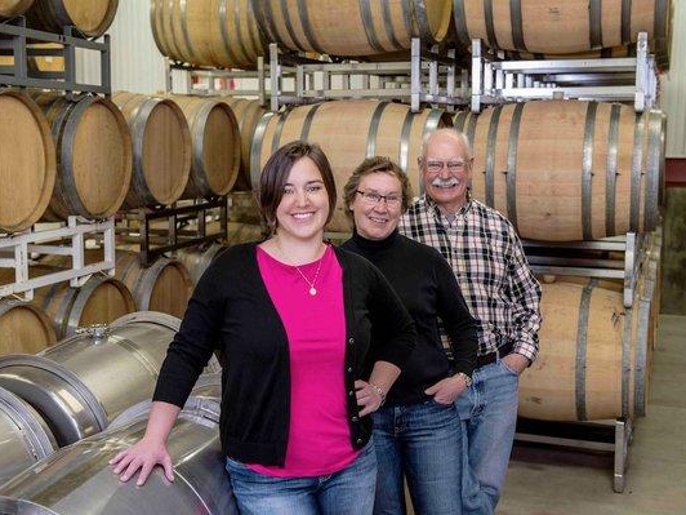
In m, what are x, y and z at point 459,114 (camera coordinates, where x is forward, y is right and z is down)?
(5.01, 0.67, -0.82)

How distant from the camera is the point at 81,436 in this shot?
3.06 m

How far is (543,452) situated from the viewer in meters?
5.38

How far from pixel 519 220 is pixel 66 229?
2.44 m

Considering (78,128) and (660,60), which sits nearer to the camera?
(78,128)

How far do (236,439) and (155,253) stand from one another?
377 centimetres

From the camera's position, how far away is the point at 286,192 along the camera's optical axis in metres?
2.14

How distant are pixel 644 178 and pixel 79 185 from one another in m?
2.94

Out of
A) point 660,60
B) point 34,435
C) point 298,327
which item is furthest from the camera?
point 660,60

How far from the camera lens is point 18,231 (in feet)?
13.9

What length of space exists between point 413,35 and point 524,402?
2.19 meters

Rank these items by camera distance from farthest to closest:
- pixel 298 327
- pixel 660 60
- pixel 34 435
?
pixel 660 60 → pixel 34 435 → pixel 298 327

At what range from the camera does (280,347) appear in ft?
6.73

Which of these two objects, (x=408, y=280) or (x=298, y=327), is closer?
(x=298, y=327)

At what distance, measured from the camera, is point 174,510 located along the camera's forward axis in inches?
78.9

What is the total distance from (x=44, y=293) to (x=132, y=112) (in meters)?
1.28

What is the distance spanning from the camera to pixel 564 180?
4.47 m

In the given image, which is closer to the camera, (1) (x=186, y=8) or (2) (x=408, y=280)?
(2) (x=408, y=280)

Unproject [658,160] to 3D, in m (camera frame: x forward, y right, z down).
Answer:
(4.39, 1.58, -0.48)

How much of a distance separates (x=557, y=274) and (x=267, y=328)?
318 centimetres

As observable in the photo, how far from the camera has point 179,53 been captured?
26.6ft

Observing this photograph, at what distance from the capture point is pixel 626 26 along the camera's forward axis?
460 centimetres

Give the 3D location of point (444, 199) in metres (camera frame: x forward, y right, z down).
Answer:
(3.06, 0.35, -0.20)
